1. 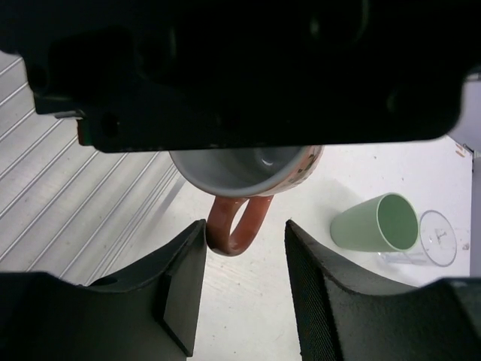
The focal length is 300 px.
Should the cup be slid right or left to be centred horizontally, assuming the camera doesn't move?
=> left
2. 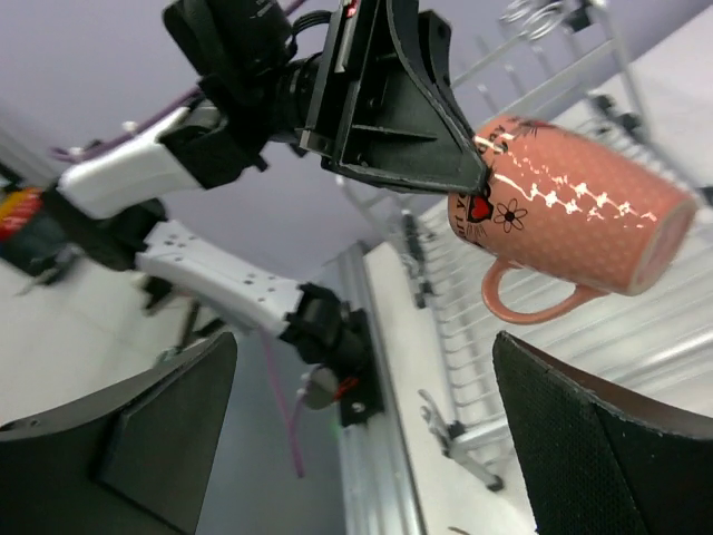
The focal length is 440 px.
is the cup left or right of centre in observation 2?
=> right
